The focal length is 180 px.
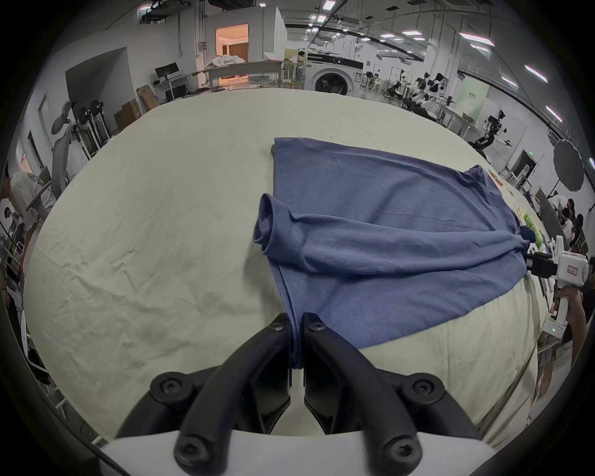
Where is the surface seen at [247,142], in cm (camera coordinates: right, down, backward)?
(-9.2, -17.6, -28.3)

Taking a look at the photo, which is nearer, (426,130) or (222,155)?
(222,155)

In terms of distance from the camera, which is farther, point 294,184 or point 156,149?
point 156,149

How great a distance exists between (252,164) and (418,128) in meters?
0.70

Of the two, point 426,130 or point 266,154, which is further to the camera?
point 426,130

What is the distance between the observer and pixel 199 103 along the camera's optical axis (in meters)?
0.51

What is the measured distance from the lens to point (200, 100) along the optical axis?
545mm

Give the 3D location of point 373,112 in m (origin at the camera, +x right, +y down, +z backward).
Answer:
(0.287, -0.483, -0.519)

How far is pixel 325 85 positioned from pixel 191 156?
6.536 feet

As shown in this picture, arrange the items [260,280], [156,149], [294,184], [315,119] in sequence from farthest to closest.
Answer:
[315,119] > [156,149] > [294,184] > [260,280]

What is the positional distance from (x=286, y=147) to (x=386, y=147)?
231 mm

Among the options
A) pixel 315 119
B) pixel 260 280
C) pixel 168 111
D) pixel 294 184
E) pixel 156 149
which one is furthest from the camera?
pixel 168 111

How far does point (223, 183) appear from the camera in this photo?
0.22m

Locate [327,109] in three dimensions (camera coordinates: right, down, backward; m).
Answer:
(0.093, -0.404, -0.451)

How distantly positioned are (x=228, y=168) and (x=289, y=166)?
0.09 meters

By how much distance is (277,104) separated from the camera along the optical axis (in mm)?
450

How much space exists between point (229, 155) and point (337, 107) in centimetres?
45.7

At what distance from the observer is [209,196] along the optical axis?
0.674 ft

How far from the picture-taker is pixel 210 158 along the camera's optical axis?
0.820 ft

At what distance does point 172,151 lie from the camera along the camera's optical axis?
0.27 m

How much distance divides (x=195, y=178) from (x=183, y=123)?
1.109ft

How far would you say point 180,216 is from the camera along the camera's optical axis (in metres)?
0.19

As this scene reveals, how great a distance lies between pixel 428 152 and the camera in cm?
35.8
